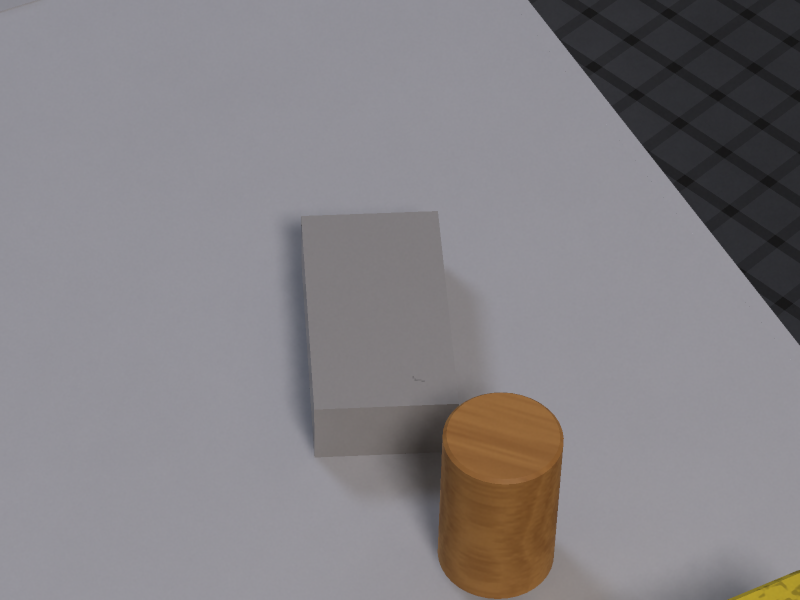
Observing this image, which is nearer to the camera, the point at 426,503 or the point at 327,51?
the point at 426,503

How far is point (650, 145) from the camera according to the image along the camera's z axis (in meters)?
2.421

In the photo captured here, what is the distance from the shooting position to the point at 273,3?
76.7cm

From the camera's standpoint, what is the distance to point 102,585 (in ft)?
2.113

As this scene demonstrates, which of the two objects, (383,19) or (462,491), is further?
(383,19)

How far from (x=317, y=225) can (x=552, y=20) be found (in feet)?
6.039

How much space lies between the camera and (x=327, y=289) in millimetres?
681

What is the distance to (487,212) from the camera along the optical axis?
71.9 cm

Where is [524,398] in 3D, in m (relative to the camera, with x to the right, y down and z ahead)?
(0.025, 0.020, 0.630)

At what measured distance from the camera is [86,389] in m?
0.680

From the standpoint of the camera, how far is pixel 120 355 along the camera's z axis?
68.7 centimetres

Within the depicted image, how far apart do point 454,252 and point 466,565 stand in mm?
97

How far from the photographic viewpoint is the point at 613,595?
2.115 ft

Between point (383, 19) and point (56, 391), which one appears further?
point (383, 19)

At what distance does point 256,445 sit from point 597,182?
11.1cm

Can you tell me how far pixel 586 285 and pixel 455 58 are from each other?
0.260 ft

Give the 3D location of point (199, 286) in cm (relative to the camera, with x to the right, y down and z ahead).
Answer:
(-4.5, -0.3, 70.2)

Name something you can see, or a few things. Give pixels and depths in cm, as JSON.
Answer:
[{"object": "cylinder", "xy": [499, 494], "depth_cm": 61.8}]
